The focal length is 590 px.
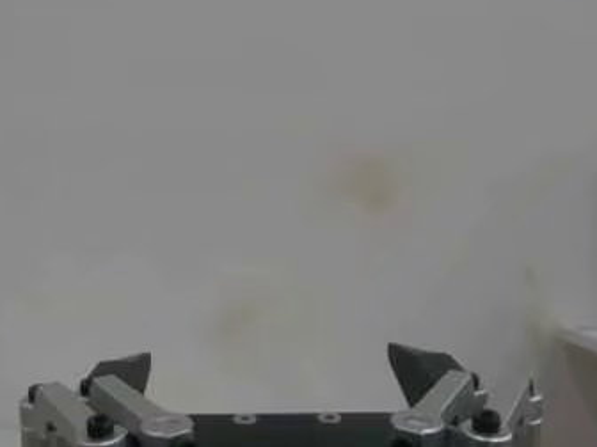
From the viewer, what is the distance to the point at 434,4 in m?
0.72

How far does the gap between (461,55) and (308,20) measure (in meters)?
0.19

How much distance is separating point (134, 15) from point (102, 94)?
102 mm

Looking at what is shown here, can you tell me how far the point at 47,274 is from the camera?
27.15 inches

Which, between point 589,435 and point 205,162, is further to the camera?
point 589,435

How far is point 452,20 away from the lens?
2.385 feet

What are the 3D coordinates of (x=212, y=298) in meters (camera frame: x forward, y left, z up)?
(0.712, 0.106, -0.092)

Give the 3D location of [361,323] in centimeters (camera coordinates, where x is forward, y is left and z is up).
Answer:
(73.5, -7.6, -12.3)

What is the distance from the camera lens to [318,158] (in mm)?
716

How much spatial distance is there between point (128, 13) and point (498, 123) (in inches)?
18.37

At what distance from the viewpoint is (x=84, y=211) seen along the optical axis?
0.69 metres

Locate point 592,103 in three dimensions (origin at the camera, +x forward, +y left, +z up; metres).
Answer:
(0.754, -0.359, 0.148)

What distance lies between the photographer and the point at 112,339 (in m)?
0.70

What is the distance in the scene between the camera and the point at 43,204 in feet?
2.27

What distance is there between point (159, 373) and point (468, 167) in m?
0.45

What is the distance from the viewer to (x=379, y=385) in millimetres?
742

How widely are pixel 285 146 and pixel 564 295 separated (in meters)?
0.39

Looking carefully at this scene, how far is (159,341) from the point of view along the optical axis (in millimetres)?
708

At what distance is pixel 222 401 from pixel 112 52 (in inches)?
17.56
